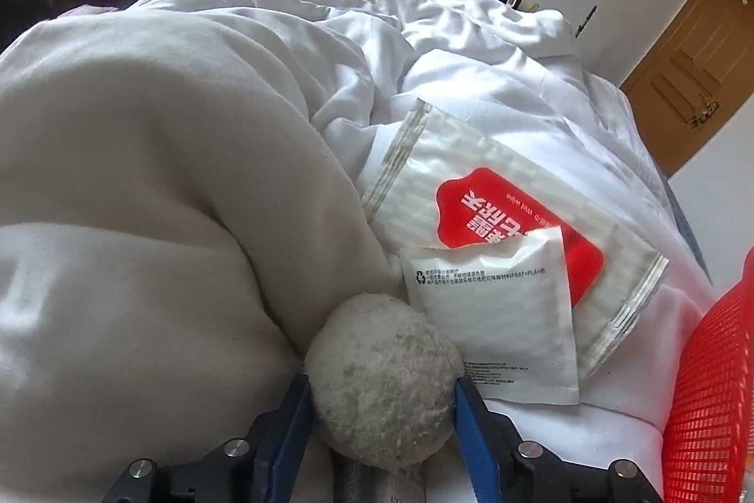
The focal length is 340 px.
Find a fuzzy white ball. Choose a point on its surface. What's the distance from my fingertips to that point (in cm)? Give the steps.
Where the fingertips would meet: at (381, 383), depth: about 13.1 cm
Fuzzy white ball: at (381, 380), depth: about 10.4 cm
Ahead = object depth - fingertip depth = 10.4 - 13.1 = -2.7 cm
Right of the fingertips: about 0.0 cm
Down from the fingertips: about -0.8 cm
Total distance = sqrt(ahead^2 + right^2 + down^2) = sqrt((-2.7)^2 + 0.0^2 + (-0.8)^2) = 2.8 cm
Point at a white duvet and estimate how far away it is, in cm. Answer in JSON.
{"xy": [113, 222], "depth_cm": 8.1}
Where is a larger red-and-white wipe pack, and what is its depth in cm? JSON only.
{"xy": [514, 222], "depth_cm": 13.0}
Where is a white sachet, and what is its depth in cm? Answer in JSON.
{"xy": [498, 323], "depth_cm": 13.2}
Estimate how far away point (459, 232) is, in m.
0.143
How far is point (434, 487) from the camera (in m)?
0.133
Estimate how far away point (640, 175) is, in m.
0.419
